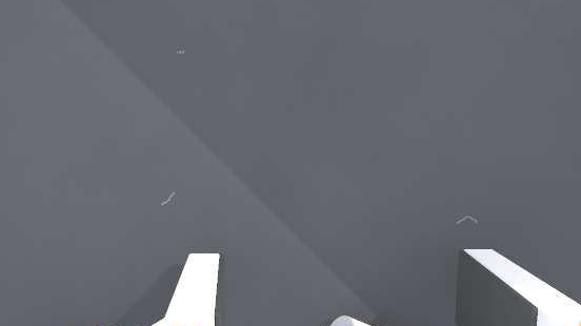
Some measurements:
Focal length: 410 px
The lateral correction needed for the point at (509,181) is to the right.
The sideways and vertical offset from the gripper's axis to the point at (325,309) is 0.3 centimeters to the left and 1.2 centimeters down.
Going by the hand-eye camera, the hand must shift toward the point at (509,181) up.
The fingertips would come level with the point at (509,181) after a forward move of 1.0 centimeters.
